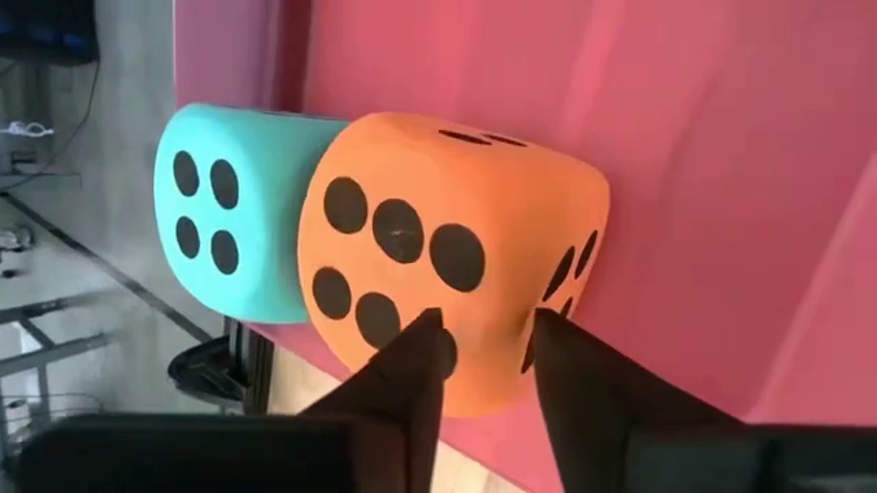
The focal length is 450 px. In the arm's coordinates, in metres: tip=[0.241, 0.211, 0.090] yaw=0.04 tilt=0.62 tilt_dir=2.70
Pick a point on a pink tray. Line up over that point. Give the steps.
Pink tray: pixel (707, 96)
Going straight down, the gripper lands at: (483, 328)
Error right in the picture ≈ 0.043 m
Error up in the picture ≈ 0.067 m
Picture right, in the arm's axes = (cos(yaw), sin(yaw)) = (cos(0.04), sin(0.04)) = (0.999, 0.040)
Picture up, in the arm's axes = (-sin(yaw), cos(yaw)) = (-0.040, 0.999)
Move = error right * picture right + error up * picture up = 0.043 * (0.999, 0.040) + 0.067 * (-0.040, 0.999) = (0.040, 0.069) m
Target = tip + move = (0.241, 0.211) + (0.040, 0.069) = (0.281, 0.280) m
Distance to move = sqrt(0.040^2 + 0.069^2) = 0.080 m
Already lined up (within 0.02 m)? 0.080 >= 0.02, so no
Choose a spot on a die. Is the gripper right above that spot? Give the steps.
Die: pixel (239, 155)
Going straight down, the gripper lands at: (483, 328)
Error right in the picture ≈ -0.086 m
Error up in the picture ≈ 0.048 m
Picture right, in the arm's axes = (cos(yaw), sin(yaw)) = (cos(0.04), sin(0.04)) = (0.999, 0.040)
Picture up, in the arm's axes = (-sin(yaw), cos(yaw)) = (-0.040, 0.999)
Move = error right * picture right + error up * picture up = -0.086 * (0.999, 0.040) + 0.048 * (-0.040, 0.999) = (-0.088, 0.045) m
Target = tip + move = (0.241, 0.211) + (-0.088, 0.045) = (0.153, 0.256) m
Distance to move = sqrt((-0.088)^2 + 0.045^2) = 0.099 m
Lined up (within 0.02 m)? 0.099 >= 0.02, so no
